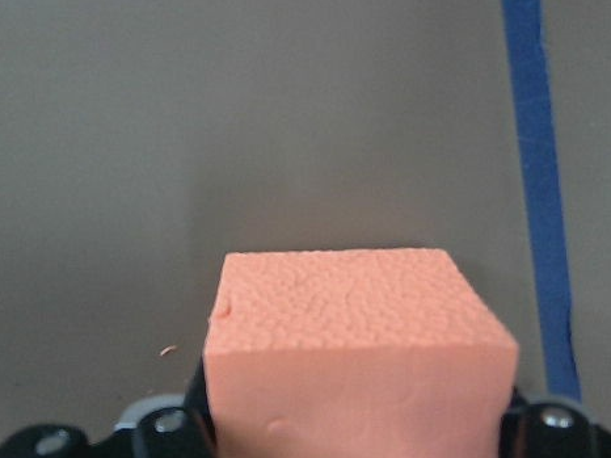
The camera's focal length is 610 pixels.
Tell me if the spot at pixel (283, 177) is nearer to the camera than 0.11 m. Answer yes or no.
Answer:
No.
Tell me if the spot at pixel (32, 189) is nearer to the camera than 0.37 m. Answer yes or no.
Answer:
Yes.
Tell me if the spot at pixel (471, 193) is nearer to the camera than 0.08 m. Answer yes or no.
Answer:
No.
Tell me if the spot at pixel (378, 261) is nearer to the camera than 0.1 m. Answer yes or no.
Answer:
No.
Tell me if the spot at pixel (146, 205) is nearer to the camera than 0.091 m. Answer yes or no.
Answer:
No.
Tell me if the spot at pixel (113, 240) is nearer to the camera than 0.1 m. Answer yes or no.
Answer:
No.
